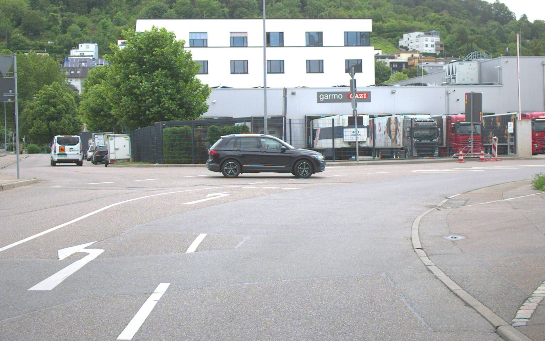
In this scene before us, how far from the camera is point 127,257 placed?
13005mm

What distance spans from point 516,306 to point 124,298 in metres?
3.84

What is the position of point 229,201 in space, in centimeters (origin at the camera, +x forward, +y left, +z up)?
(2488, 105, -86)

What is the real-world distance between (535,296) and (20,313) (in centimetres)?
492

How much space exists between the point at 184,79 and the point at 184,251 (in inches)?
1951

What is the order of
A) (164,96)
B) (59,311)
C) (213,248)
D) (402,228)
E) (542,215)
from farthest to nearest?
(164,96)
(542,215)
(402,228)
(213,248)
(59,311)

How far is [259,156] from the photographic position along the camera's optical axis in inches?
1413

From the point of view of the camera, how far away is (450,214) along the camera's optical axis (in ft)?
69.7

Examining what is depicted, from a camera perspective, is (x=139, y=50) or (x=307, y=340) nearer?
(x=307, y=340)

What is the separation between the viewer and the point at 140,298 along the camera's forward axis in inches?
381

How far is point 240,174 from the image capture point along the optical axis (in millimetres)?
35865

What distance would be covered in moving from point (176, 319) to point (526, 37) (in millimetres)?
49742

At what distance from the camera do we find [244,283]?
35.0ft

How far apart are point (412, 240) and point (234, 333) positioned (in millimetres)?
7898

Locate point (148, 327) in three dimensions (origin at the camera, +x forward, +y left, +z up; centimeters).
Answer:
(807, 102, -132)

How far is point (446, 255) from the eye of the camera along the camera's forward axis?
1339cm

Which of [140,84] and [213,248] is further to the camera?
[140,84]

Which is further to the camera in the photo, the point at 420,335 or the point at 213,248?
the point at 213,248

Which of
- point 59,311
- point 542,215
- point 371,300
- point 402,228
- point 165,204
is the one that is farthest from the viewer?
point 165,204

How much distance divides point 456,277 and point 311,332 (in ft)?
11.6

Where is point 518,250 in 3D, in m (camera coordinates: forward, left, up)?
(13.64, -3.47, -1.16)

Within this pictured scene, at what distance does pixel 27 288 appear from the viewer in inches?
399

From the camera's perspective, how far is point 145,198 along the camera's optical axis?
25.4 m
